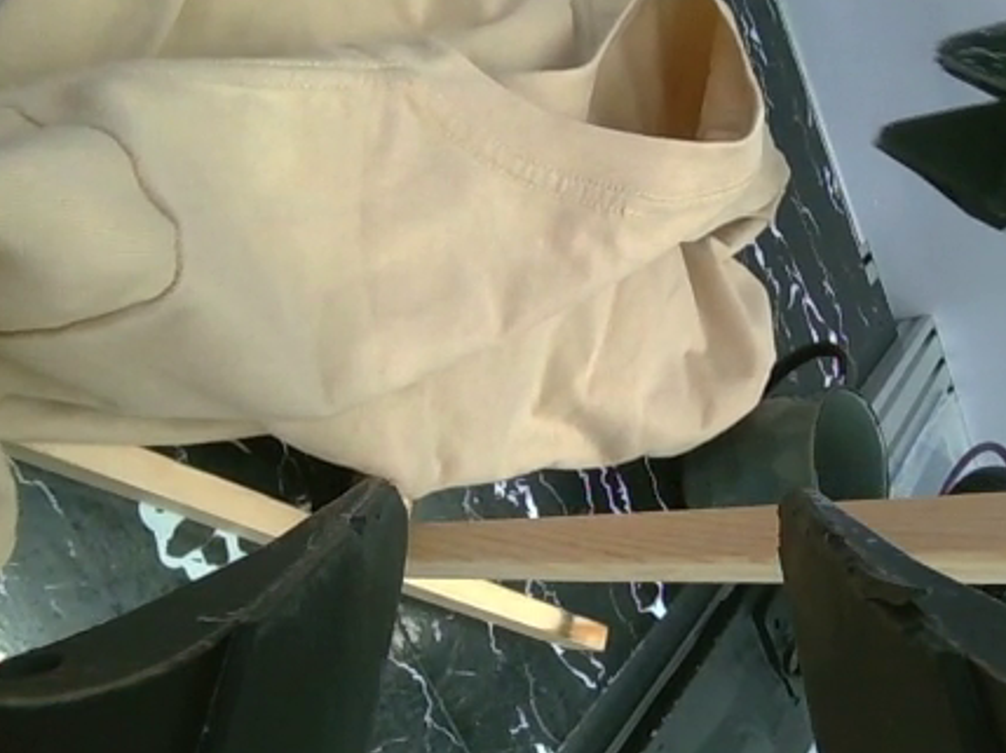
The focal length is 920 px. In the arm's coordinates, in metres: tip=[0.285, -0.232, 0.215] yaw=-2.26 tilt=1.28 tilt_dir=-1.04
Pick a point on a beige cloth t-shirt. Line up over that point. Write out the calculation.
Beige cloth t-shirt: pixel (348, 141)
Where the gripper would land: (98, 551)
Error right in the picture ≈ 0.029 m
Error up in the picture ≈ 0.125 m
Picture right, in the arm's axes = (cos(yaw), sin(yaw)) = (cos(-2.26), sin(-2.26)) = (-0.636, -0.772)
Picture up, in the arm's axes = (-sin(yaw), cos(yaw)) = (0.772, -0.636)
Move = error right * picture right + error up * picture up = 0.029 * (-0.636, -0.772) + 0.125 * (0.772, -0.636) = (0.078, -0.102) m
New position = tip + move = (0.285, -0.232) + (0.078, -0.102) = (0.363, -0.334) m
Distance to move = sqrt(0.078^2 + (-0.102)^2) = 0.128 m
Lined up before the move (within 0.02 m)? 0.128 >= 0.02, so no
